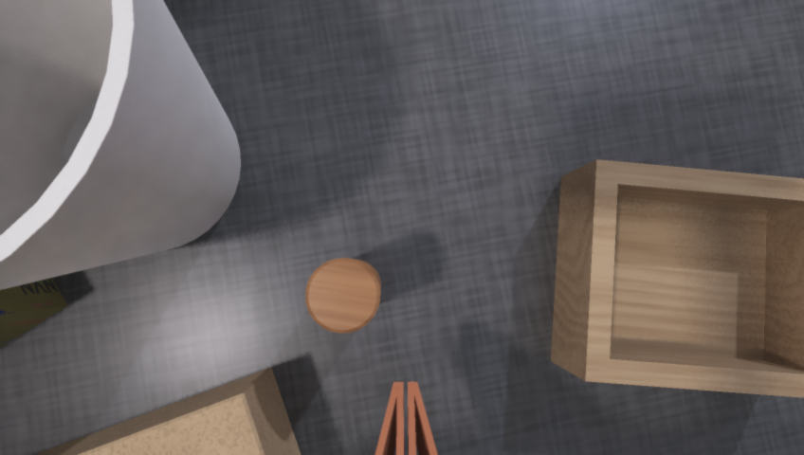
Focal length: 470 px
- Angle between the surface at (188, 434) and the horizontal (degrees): 0°
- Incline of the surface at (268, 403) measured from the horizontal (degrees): 90°
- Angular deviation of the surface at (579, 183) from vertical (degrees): 0°
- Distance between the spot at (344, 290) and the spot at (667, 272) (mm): 118 millimetres
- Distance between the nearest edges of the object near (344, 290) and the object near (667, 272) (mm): 63 millimetres
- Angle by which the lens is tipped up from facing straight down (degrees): 5°
